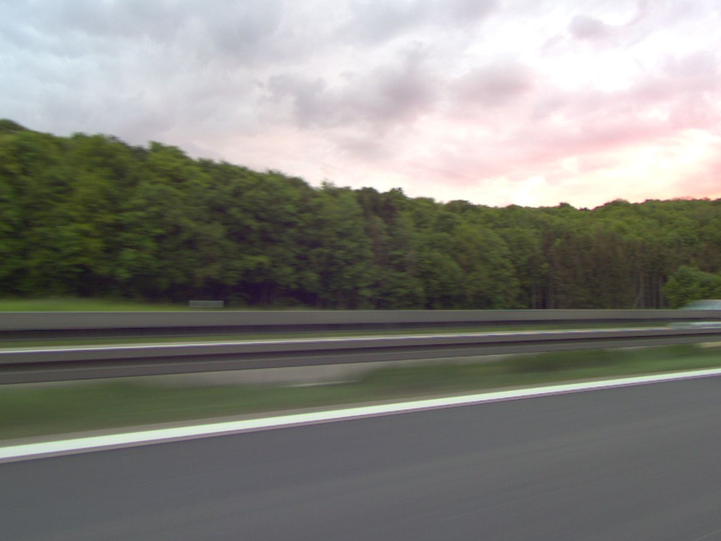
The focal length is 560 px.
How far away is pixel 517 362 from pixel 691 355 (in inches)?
209

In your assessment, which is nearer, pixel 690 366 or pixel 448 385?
pixel 448 385

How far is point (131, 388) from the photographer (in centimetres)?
710

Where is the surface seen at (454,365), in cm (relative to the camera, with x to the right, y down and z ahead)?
(154, 152, 950)

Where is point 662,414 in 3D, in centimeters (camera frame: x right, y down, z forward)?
(376, 173, 733)

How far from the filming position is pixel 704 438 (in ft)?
20.1

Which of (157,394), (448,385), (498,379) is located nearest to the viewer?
(157,394)

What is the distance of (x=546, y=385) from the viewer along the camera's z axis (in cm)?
908

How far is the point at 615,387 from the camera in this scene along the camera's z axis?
9.07 m

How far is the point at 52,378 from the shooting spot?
5.56m

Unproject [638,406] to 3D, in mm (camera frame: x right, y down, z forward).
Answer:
(3704, 1758, 7848)

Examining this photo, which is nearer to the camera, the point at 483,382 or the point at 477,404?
the point at 477,404

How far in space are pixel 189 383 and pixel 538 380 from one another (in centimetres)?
569

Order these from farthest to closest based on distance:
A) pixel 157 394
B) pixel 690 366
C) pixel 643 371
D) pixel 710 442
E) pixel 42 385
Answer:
pixel 690 366, pixel 643 371, pixel 157 394, pixel 710 442, pixel 42 385

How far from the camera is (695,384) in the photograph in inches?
387

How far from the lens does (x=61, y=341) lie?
7.36m

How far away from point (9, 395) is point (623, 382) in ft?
30.3

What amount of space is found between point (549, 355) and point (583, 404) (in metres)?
4.75

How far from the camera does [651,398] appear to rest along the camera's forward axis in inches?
330

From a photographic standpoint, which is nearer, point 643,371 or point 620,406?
point 620,406

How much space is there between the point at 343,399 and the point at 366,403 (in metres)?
0.37

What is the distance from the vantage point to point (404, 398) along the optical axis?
772cm

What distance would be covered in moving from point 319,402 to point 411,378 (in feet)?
8.86
